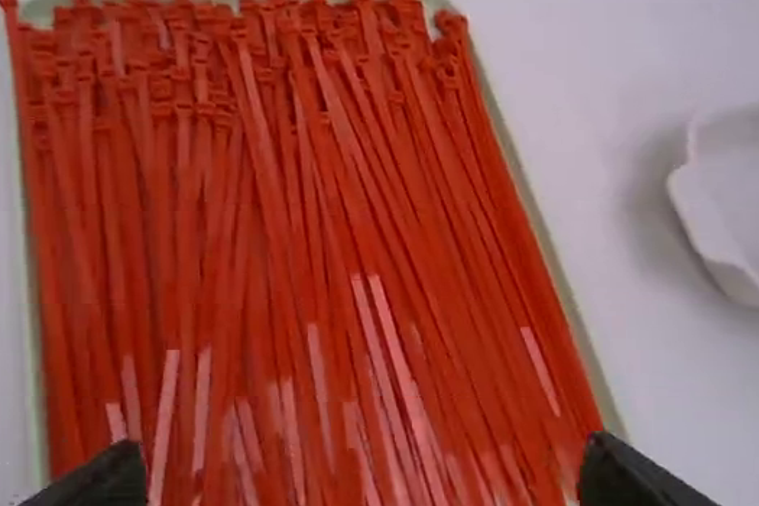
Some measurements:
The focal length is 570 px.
How far is the pale green tray at (x=544, y=302) displaced sideways from the gripper fingers?
Answer: right by 97 mm
Relative to the TCP, is the white dish at (x=753, y=214) off to the right? (Y/N)
Answer: Y
How far does the camera sit from the white dish at (x=753, y=214)?
Answer: 370 mm
find the forward offset of the pale green tray at (x=544, y=302) from the fingertips along the gripper's pointing direction
Answer: 190 mm
